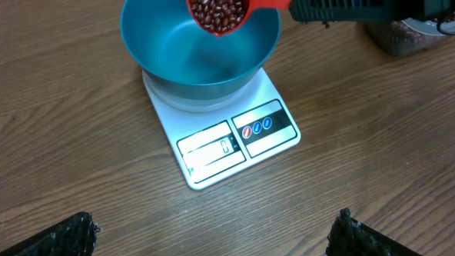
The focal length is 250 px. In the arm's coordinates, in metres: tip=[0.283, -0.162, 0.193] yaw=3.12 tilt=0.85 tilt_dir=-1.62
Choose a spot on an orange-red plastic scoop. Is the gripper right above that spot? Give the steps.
Orange-red plastic scoop: pixel (220, 15)
Going straight down, the gripper lands at: (208, 236)
Gap right in the picture ≈ 0.005 m
Gap up in the picture ≈ 0.185 m
Picture right, in the arm's axes = (cos(yaw), sin(yaw)) = (cos(3.12), sin(3.12)) = (-1.000, 0.022)
Picture up, in the arm's axes = (-sin(yaw), cos(yaw)) = (-0.022, -1.000)
Move = gap right · picture right + gap up · picture up = 0.005 · (-1.000, 0.022) + 0.185 · (-0.022, -1.000) = (-0.009, -0.185) m
Goal = tip + move = (0.283, -0.162) + (-0.009, -0.185) = (0.274, -0.347) m
Length of the move = √((-0.009)² + (-0.185)²) = 0.185 m
Lined up (within 0.02 m)? 0.185 ≥ 0.02, so no
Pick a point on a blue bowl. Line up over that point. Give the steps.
Blue bowl: pixel (204, 64)
Going straight down, the gripper lands at: (208, 236)
Gap right in the picture ≈ -0.010 m
Gap up in the picture ≈ 0.199 m
Picture right, in the arm's axes = (cos(yaw), sin(yaw)) = (cos(3.12), sin(3.12)) = (-1.000, 0.022)
Picture up, in the arm's axes = (-sin(yaw), cos(yaw)) = (-0.022, -1.000)
Move = gap right · picture right + gap up · picture up = -0.010 · (-1.000, 0.022) + 0.199 · (-0.022, -1.000) = (0.006, -0.199) m
Goal = tip + move = (0.283, -0.162) + (0.006, -0.199) = (0.289, -0.361) m
Length of the move = √(0.006² + (-0.199)²) = 0.199 m
Lined up to begin with (within 0.02 m)? 0.199 ≥ 0.02, so no
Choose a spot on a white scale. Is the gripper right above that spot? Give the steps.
White scale: pixel (230, 131)
Going straight down, the gripper lands at: (208, 236)
Gap right in the picture ≈ 0.023 m
Gap up in the picture ≈ 0.119 m
Picture right, in the arm's axes = (cos(yaw), sin(yaw)) = (cos(3.12), sin(3.12)) = (-1.000, 0.022)
Picture up, in the arm's axes = (-sin(yaw), cos(yaw)) = (-0.022, -1.000)
Move = gap right · picture right + gap up · picture up = 0.023 · (-1.000, 0.022) + 0.119 · (-0.022, -1.000) = (-0.026, -0.118) m
Goal = tip + move = (0.283, -0.162) + (-0.026, -0.118) = (0.257, -0.280) m
Length of the move = √((-0.026)² + (-0.118)²) = 0.121 m
Lined up (within 0.02 m)? 0.121 ≥ 0.02, so no
